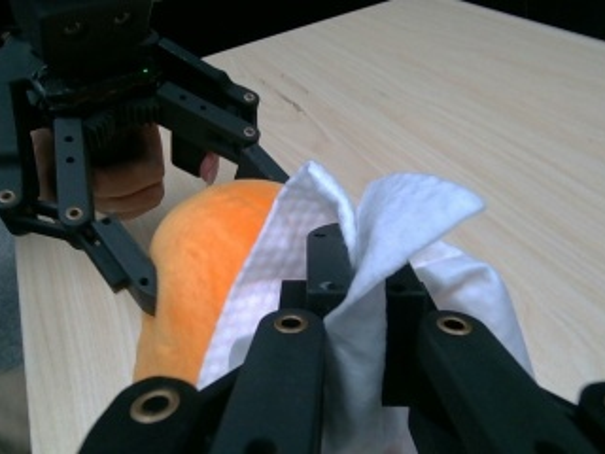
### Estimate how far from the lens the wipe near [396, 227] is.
83 mm

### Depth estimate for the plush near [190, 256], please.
118 mm

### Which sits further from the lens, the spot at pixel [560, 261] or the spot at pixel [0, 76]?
the spot at pixel [560, 261]

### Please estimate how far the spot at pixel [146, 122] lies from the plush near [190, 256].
98 mm

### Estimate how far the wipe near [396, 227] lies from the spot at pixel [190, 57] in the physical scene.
153 mm

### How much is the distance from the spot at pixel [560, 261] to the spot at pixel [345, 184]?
150 mm

